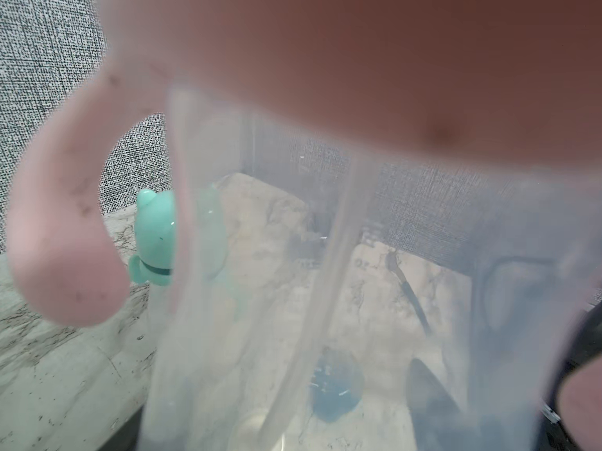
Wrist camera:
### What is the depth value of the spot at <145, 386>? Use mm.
I'd estimate 270 millimeters.

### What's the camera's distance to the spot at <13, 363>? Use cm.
26.5 centimeters.

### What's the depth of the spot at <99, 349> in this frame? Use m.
Roughly 0.291 meters from the viewpoint.

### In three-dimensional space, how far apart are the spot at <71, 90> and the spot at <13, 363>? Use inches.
Looks like 15.3 inches.

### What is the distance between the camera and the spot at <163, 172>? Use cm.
Depth: 61.7 centimeters.

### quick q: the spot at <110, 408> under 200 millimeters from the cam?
No.

